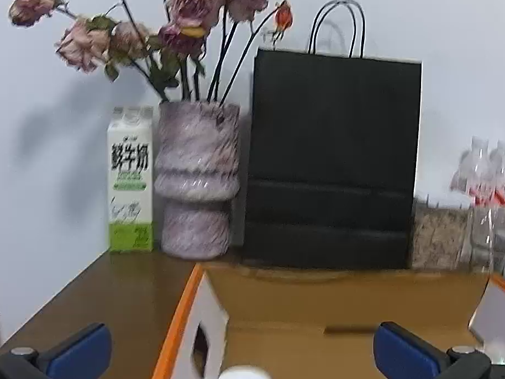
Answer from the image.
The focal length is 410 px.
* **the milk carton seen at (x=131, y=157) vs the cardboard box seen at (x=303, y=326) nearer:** the cardboard box
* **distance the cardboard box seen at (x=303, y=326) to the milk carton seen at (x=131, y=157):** 37.9 centimeters
